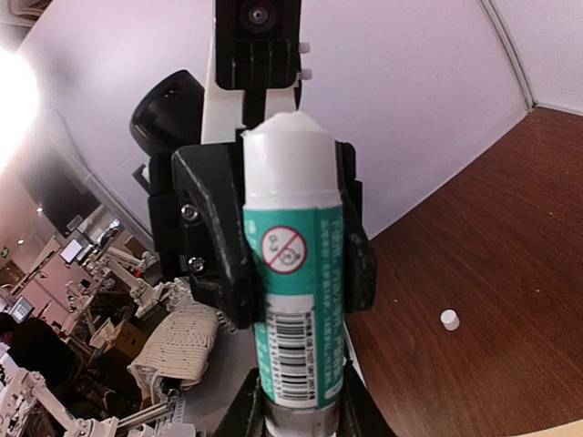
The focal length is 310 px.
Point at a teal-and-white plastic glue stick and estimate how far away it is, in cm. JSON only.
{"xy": [294, 225], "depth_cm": 6.4}
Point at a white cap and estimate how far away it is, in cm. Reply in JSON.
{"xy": [450, 319], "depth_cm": 38.8}
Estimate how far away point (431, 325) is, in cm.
42.5
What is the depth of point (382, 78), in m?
0.603
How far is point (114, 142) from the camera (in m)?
0.585
